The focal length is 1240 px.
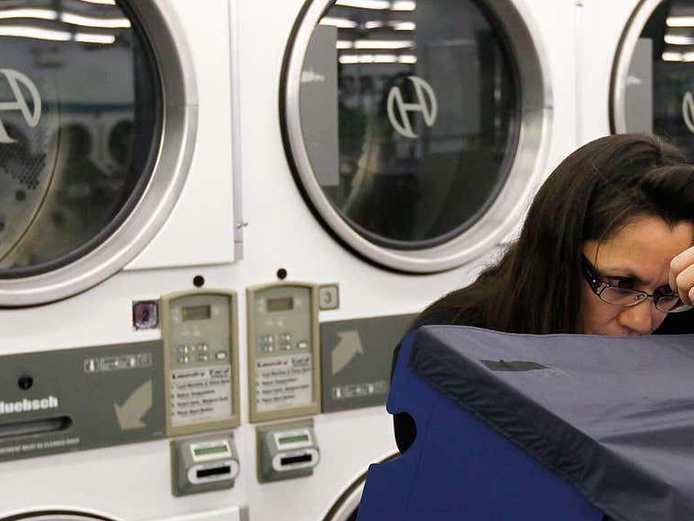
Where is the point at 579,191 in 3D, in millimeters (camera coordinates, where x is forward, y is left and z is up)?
(1738, -327, 97)

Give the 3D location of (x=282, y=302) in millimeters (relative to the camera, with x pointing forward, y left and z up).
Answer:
(2673, 135, -90)

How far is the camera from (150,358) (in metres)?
2.51

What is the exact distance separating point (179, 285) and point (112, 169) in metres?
0.27

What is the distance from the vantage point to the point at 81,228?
254 centimetres

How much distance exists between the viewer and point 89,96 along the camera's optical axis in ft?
8.29

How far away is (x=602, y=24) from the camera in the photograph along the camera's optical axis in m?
3.05

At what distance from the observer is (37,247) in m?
2.49

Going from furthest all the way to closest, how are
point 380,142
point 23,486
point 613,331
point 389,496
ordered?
1. point 380,142
2. point 23,486
3. point 613,331
4. point 389,496

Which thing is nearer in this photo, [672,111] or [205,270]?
[205,270]

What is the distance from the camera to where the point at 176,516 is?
2561mm

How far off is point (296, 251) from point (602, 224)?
41.6 inches

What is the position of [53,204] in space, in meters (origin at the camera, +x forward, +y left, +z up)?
(2.50, 0.57, 0.11)

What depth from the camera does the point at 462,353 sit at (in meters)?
1.06

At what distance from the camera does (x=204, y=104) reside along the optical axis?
99.7 inches

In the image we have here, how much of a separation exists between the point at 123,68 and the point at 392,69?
64 centimetres

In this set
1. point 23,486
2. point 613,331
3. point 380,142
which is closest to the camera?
point 613,331

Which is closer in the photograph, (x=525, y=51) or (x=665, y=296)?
(x=665, y=296)

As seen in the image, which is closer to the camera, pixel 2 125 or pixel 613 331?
pixel 613 331

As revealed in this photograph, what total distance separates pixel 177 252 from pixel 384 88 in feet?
2.21

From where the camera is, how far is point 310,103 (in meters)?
2.70

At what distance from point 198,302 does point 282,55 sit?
1.77ft

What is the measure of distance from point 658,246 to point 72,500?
131 cm
